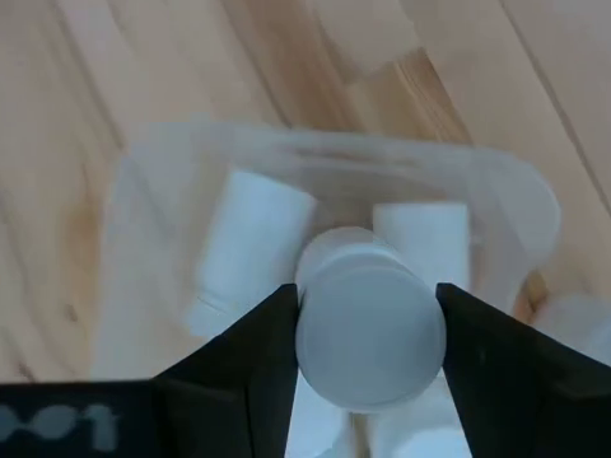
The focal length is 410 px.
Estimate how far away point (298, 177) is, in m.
0.204
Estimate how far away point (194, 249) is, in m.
0.207
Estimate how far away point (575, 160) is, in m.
0.201
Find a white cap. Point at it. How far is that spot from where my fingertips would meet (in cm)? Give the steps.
Where the fingertips would meet: at (373, 305), depth ≈ 11.0 cm
White cap: at (371, 332), depth ≈ 9.4 cm
Forward = object depth - fingertip depth = 9.4 - 11.0 = -1.6 cm
Right of the fingertips ≈ -0.2 cm
Down from the fingertips ≈ 0.3 cm
Straight-line distance = √(forward² + right² + down²) = √((-1.6)² + (-0.2)² + 0.3²) = 1.6 cm
